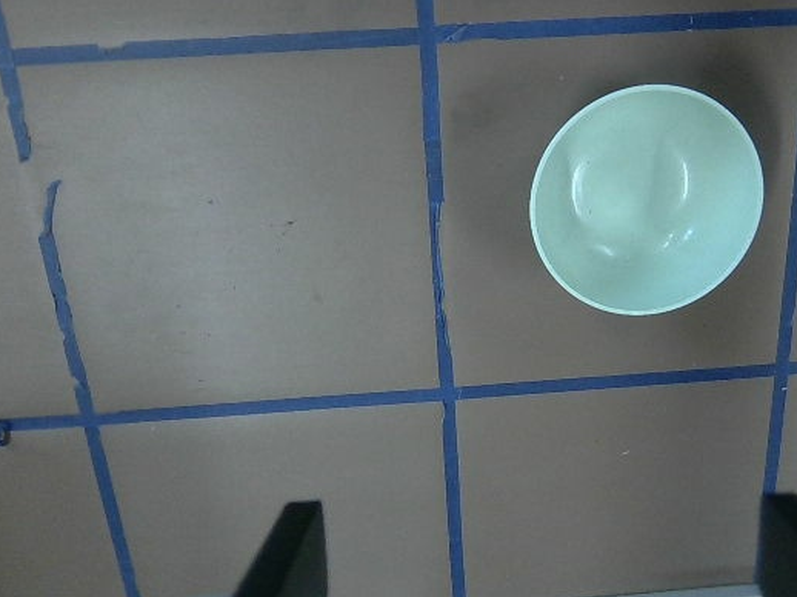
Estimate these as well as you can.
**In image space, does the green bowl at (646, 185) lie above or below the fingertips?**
The green bowl at (646, 185) appears above the fingertips in the photo.

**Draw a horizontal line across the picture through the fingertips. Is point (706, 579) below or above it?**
Point (706, 579) appears below the fingertips in the picture.

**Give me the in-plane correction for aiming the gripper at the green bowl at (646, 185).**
Move 3.6 inches right and 2.7 inches up to align with the green bowl.

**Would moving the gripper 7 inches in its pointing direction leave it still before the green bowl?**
yes

